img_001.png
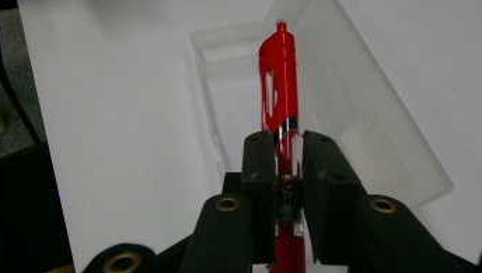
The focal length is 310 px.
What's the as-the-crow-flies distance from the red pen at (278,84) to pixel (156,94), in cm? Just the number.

19.4

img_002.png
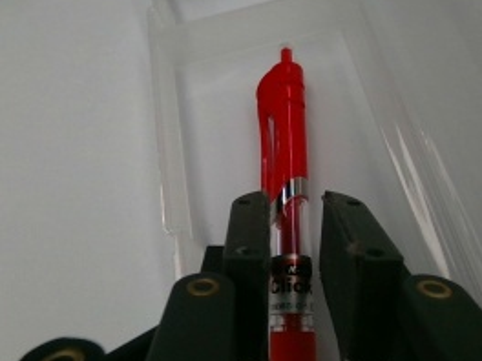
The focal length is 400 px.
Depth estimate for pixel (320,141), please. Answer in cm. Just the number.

13.3

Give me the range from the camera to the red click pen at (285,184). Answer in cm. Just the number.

9.6

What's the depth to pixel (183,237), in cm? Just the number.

12.7

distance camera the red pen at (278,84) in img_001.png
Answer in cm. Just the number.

10.5

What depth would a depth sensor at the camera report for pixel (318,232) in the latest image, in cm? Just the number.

9.9

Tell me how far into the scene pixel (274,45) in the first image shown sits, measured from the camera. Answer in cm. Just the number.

11.6

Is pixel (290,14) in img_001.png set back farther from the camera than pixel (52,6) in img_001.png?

Nope

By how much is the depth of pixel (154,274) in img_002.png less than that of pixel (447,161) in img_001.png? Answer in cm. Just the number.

10.7

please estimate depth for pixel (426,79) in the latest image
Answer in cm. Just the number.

13.6

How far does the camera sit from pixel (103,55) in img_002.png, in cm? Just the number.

16.9

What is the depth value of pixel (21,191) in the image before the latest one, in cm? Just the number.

33.0

